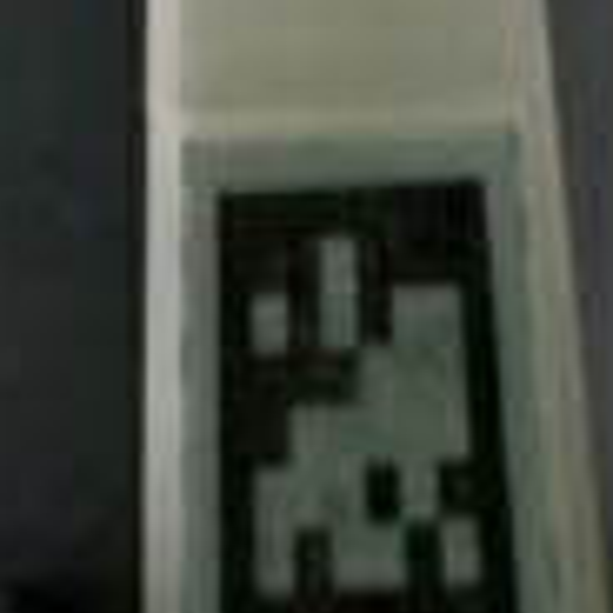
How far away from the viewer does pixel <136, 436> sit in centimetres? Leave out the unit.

42.4

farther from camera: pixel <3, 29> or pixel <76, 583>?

pixel <76, 583>

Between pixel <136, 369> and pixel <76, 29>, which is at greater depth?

pixel <136, 369>

